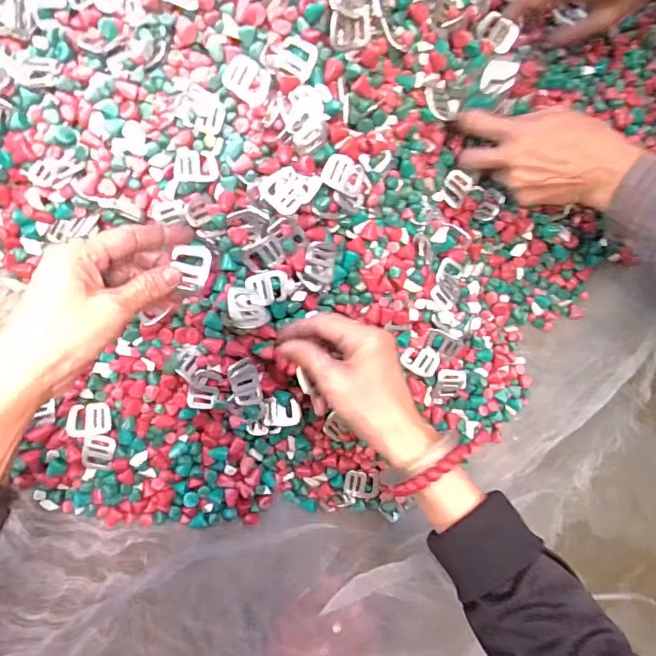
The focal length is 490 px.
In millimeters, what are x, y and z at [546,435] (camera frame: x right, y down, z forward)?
(222, 109, 497)

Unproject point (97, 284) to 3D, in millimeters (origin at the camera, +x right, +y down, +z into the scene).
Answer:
(-137, -26, 291)

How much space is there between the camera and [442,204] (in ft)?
1.524

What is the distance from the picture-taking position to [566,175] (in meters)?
0.391

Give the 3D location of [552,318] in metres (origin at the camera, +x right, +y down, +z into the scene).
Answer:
(0.230, -0.010, 0.502)

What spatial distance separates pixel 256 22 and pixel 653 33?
1.393ft

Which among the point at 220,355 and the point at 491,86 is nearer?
the point at 220,355

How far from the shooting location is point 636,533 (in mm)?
549

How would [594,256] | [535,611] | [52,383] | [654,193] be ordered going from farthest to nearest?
[594,256] → [654,193] → [535,611] → [52,383]

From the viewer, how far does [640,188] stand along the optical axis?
368 millimetres

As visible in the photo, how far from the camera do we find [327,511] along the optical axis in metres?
0.450

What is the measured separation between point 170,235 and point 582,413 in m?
0.428

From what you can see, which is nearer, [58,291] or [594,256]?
[58,291]

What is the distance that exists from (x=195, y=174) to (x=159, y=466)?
0.250 metres

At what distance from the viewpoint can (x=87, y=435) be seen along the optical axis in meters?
0.404

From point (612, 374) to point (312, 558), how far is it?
0.342 metres

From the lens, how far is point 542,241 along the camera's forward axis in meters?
0.479

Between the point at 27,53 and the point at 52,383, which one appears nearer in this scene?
the point at 52,383

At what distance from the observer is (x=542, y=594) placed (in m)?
0.303

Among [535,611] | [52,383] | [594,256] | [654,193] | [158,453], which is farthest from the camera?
[594,256]

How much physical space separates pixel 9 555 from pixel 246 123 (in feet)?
1.295

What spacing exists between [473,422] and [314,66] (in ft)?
1.157

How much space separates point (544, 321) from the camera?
1.643ft
